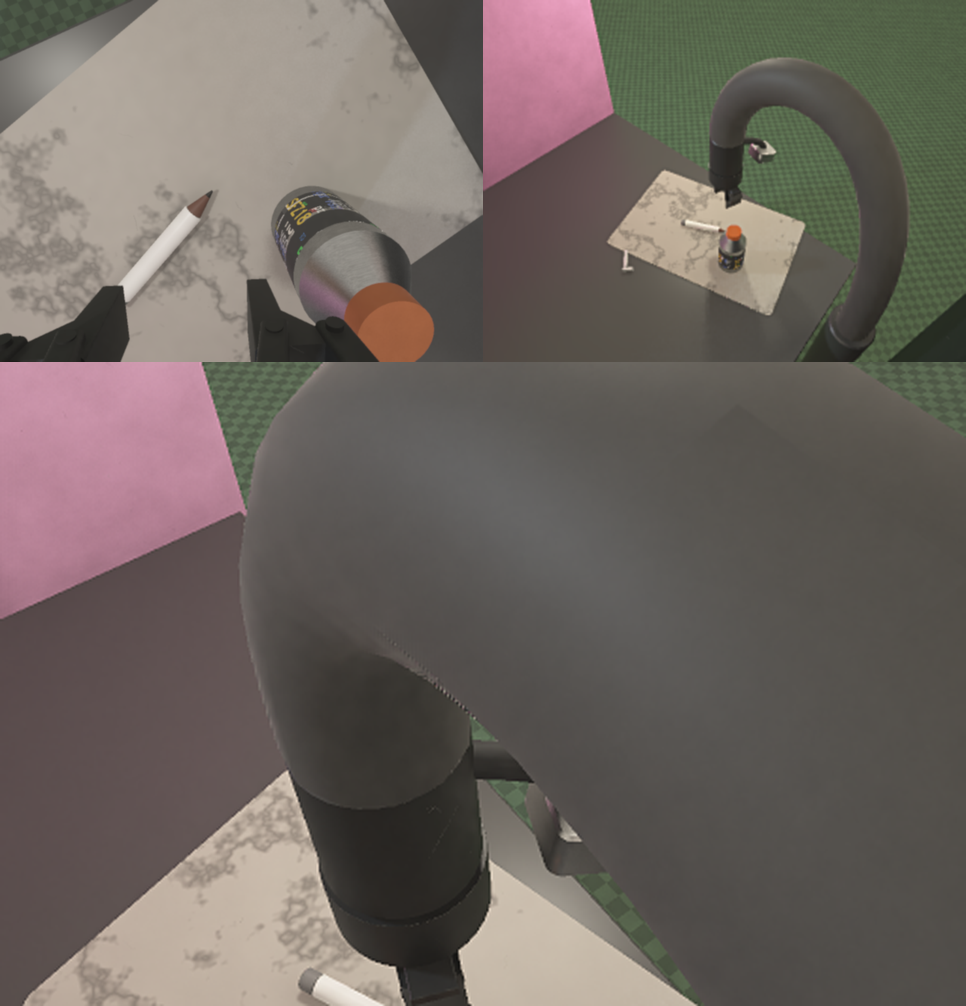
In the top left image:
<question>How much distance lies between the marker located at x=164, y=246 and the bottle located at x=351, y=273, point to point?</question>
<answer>12.7 centimeters</answer>
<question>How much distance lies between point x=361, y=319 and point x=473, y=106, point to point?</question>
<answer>19.0 centimeters</answer>
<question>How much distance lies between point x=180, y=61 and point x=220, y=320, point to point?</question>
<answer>18.9 centimeters</answer>
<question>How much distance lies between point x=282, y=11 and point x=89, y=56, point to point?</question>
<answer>12.3 centimeters</answer>
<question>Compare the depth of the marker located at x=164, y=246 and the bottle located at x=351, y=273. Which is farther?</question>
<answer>the marker</answer>
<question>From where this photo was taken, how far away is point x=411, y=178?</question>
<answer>23.9 centimeters</answer>
